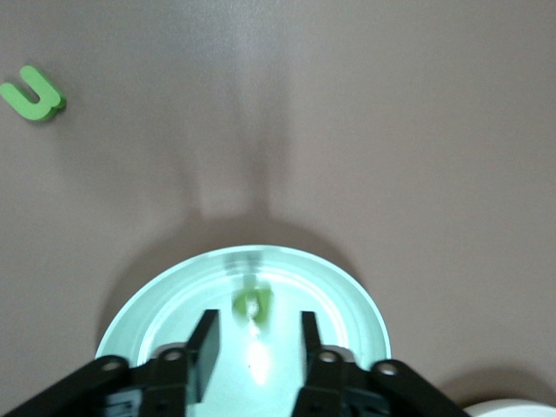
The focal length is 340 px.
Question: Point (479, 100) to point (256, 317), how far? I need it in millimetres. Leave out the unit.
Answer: 223

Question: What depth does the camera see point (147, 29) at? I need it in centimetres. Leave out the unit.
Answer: 19

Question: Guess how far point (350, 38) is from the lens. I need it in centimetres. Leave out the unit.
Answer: 22

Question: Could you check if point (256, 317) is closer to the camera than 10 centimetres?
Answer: no

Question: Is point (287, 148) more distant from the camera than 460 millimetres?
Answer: no

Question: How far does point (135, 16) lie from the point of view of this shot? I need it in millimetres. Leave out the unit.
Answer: 190

